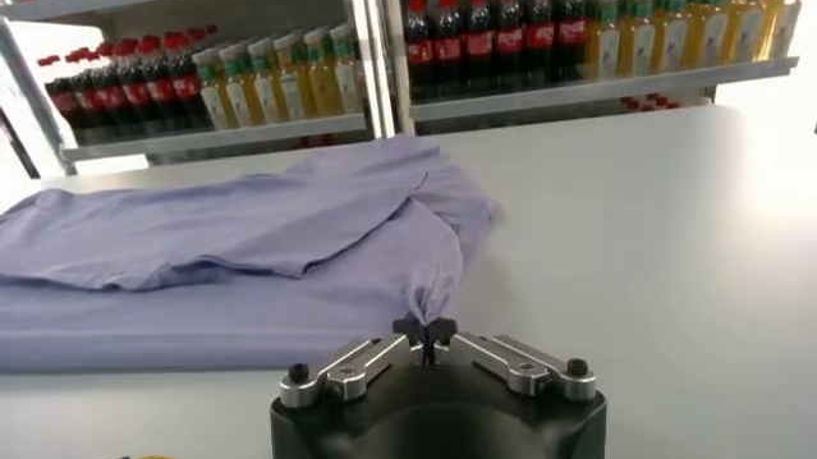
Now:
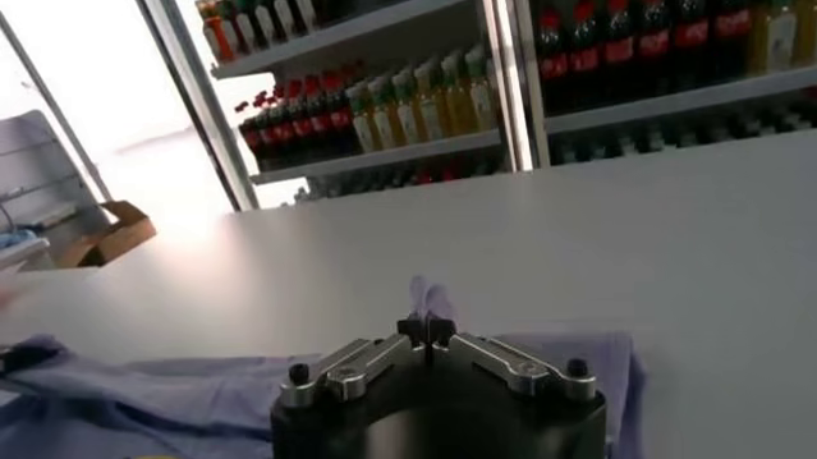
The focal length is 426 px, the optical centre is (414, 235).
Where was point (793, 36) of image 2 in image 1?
[617, 50]
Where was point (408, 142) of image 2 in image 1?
[267, 120]
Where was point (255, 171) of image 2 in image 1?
[71, 144]
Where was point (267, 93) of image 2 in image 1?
[89, 50]
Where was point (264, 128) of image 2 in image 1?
[81, 90]
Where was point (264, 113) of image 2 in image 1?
[83, 72]
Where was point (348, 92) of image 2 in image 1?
[194, 57]
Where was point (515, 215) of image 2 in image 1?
[369, 183]
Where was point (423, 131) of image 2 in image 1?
[284, 109]
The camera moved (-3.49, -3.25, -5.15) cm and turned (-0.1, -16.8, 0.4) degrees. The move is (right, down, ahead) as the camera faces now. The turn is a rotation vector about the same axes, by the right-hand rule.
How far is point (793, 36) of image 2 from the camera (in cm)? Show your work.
Same point in image 1: (617, 50)
Lens distortion: small
With the camera's turn undone = (617, 50) rotated by (0.1, 16.8, -0.4) degrees = (800, 6)
Shift in y = 6 − 36 = -30 px
Pixels from centre = 6 − 235 = -229 px
Depth = (focal length × move down − pixels from centre × move ahead) / shift = (426 × (-3.25) − (-229) × (-5.15)) / (-30) = (-1384.5 − 1179.35) / (-30) = -2563.85 / (-30) = 85.5 cm
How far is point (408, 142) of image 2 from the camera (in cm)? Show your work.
Same point in image 1: (267, 120)
Lens distortion: small
With the camera's turn undone = (267, 120) rotated by (0.1, 16.8, -0.4) degrees = (397, 126)
Shift in y = 126 − 142 = -16 px
Pixels from centre = 126 − 235 = -109 px
Depth = (focal length × move down − pixels from centre × move ahead) / shift = (426 × (-3.25) − (-109) × (-5.15)) / (-16) = (-1384.5 − 561.35) / (-16) = -1945.85 / (-16) = 121.6 cm
